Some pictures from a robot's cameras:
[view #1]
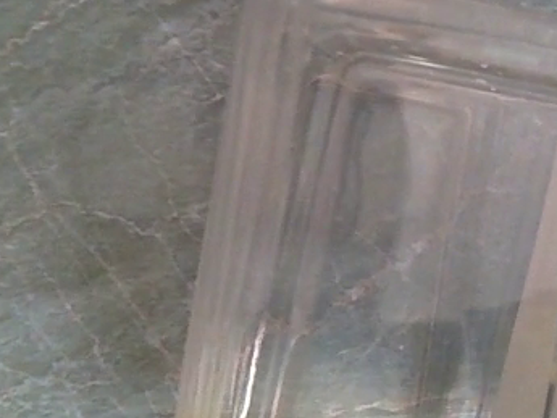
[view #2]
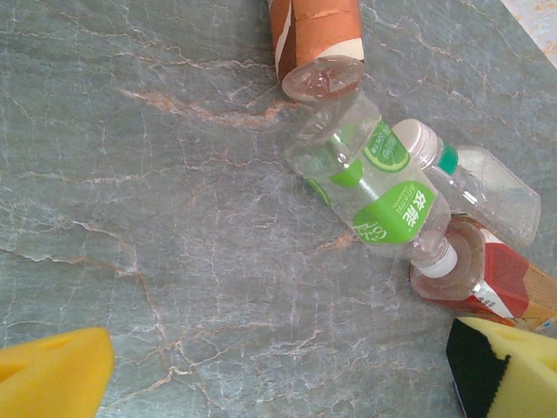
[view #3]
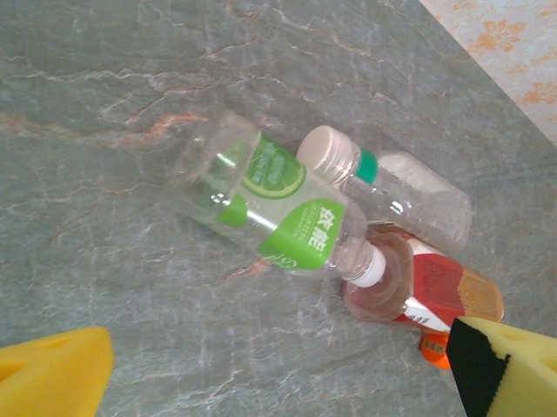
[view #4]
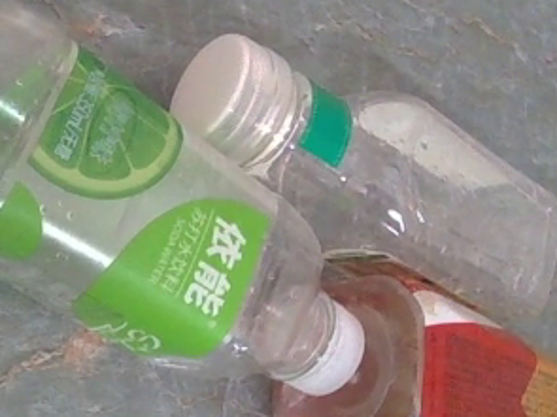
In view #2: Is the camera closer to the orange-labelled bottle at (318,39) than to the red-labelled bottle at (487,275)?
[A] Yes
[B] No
[A]

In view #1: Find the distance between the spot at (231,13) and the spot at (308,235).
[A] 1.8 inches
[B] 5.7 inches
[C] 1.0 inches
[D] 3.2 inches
[A]

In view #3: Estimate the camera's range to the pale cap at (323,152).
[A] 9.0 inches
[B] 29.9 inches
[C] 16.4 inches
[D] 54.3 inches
[A]

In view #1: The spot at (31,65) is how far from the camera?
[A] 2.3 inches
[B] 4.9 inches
[B]

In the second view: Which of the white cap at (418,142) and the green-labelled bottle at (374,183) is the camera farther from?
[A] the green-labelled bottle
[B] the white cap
[B]

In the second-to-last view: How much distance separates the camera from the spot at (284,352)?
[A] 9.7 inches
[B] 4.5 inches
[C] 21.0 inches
[A]

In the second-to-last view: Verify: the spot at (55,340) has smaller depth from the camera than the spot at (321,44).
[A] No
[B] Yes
[B]

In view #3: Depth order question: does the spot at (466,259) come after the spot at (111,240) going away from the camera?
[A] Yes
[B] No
[A]

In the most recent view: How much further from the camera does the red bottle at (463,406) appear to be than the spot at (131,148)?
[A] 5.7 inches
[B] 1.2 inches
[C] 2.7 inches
[C]

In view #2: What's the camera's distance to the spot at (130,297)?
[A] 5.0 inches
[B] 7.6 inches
[B]

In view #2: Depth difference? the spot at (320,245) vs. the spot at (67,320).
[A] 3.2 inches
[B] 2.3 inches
[A]

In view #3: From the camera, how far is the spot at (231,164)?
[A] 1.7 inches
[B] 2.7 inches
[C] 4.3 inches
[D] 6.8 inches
[D]

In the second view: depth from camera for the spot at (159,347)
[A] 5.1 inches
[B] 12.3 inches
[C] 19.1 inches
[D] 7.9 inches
[D]

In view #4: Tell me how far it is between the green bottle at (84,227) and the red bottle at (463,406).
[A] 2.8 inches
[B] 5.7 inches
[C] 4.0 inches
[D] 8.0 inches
[B]

